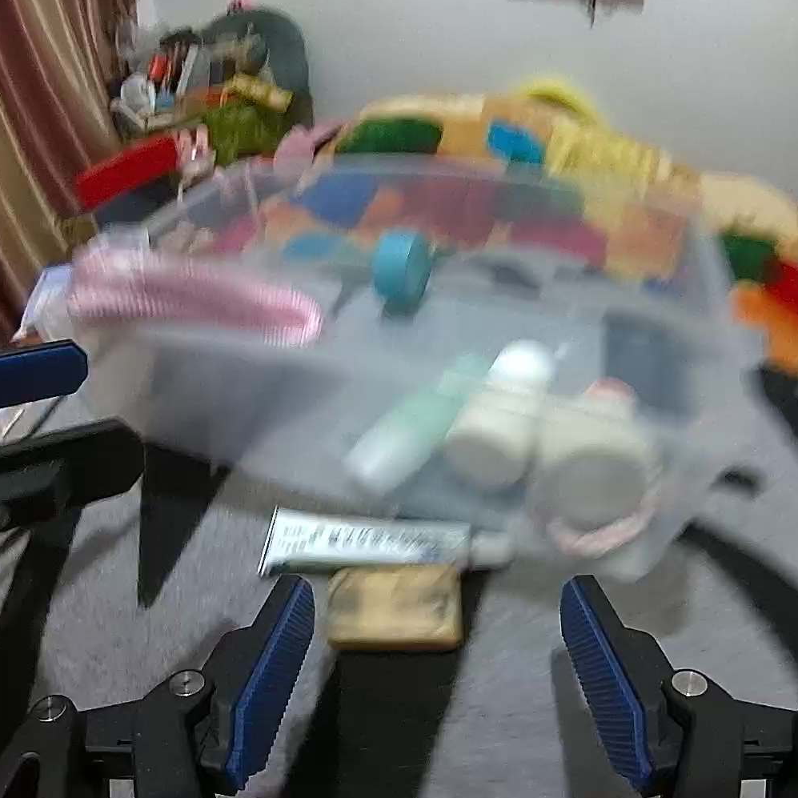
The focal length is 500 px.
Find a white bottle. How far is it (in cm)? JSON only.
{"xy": [490, 443], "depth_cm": 12.5}
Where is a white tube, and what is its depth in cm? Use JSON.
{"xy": [298, 541], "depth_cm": 15.8}
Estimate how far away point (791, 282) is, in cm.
45.4
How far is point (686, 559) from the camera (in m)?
0.155
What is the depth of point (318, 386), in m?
0.130
